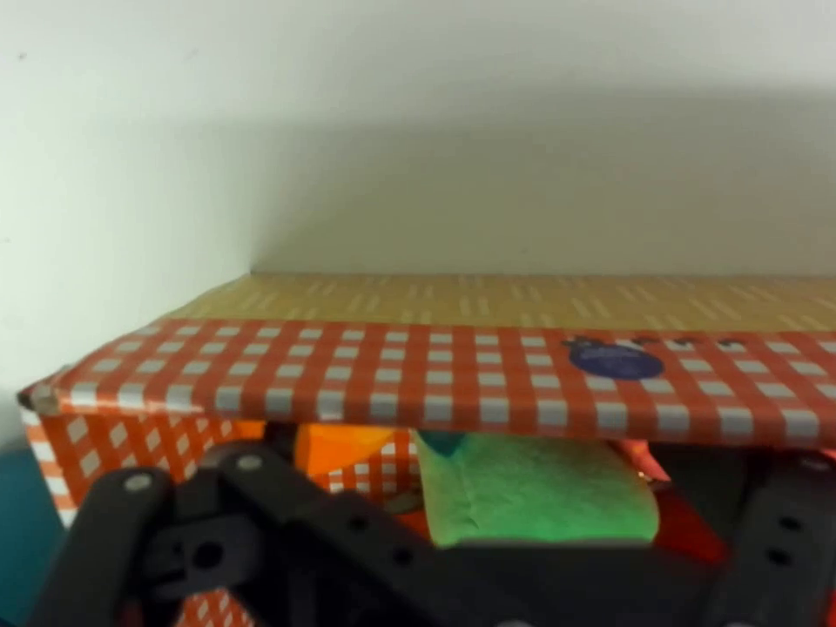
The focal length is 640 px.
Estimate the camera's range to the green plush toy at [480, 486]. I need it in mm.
187 mm

